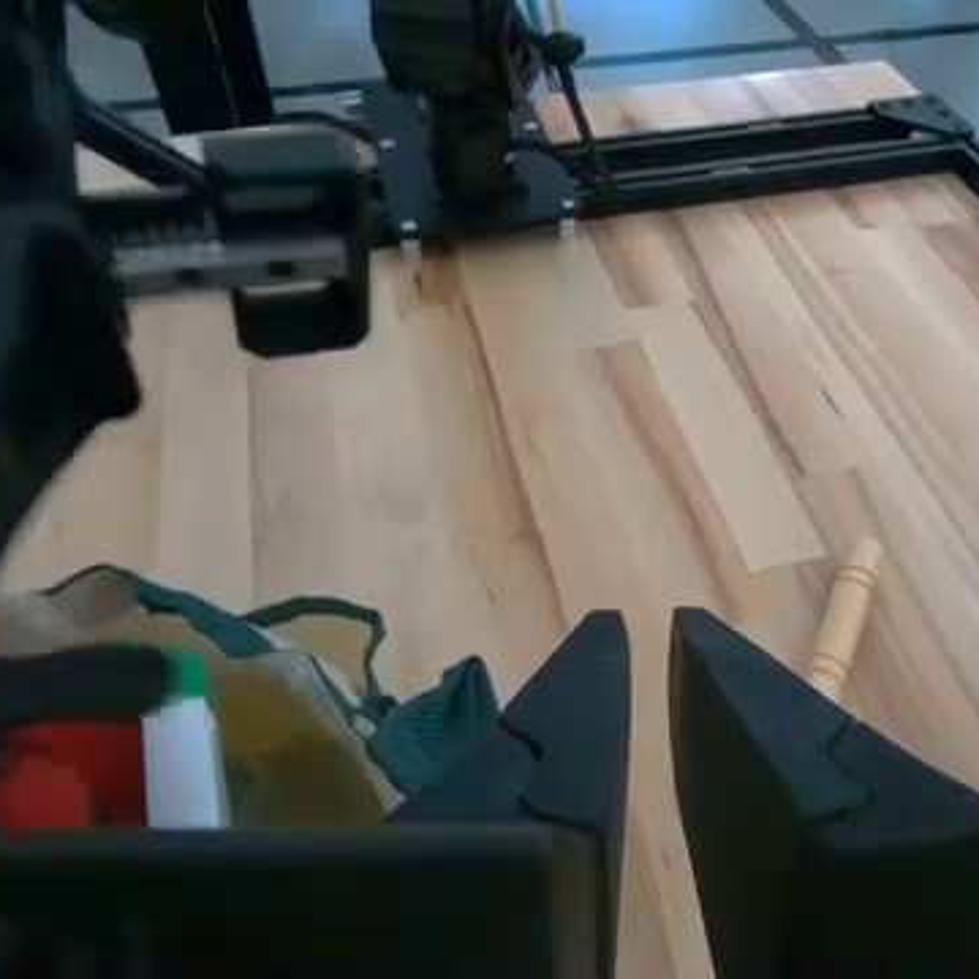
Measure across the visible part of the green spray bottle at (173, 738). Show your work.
Actual size ≈ 1.8 cm
Endpoints: (142, 740), (218, 737)
Size in the image = sqrt((218 - 142)^2 + (740 - 737)^2) = 76 px
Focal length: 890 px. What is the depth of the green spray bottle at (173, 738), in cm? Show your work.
Distance = focal length * actual size / size in the image = 890 * 1.8 / 76 = 21.1 cm
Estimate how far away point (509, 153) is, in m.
0.59
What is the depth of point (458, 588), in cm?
42.0
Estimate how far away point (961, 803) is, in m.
0.06
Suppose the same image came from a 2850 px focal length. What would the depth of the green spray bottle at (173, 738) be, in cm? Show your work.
Distance = focal length * actual size / size in the image = 2850 * 1.8 / 76 = 67.5 cm
